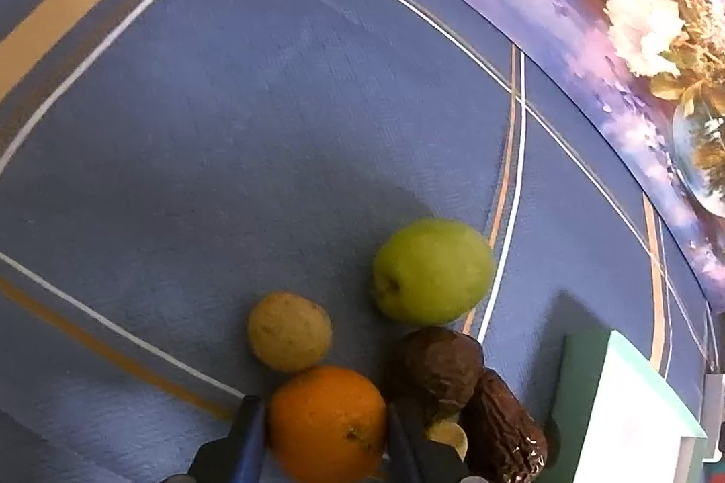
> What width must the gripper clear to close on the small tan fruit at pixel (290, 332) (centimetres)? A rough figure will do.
3 cm.
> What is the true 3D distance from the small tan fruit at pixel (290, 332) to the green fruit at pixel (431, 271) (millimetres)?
50 mm.
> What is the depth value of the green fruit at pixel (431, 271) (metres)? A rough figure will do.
0.13 m.
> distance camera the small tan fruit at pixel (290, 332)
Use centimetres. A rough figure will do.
12 cm.
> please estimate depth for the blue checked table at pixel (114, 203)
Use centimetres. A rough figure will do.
12 cm.
